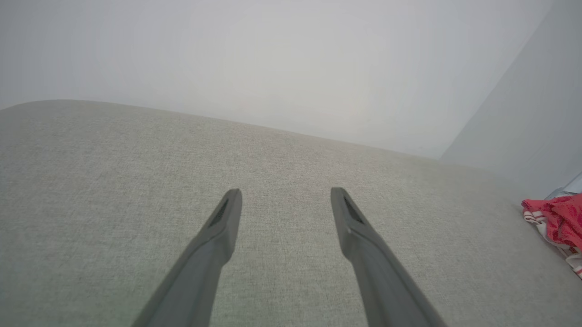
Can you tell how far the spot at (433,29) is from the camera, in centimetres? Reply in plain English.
Close to 48.5cm.
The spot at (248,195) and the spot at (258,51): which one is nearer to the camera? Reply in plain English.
The spot at (248,195), it seems.
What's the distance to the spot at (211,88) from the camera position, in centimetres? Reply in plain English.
Its depth is about 48.4cm.
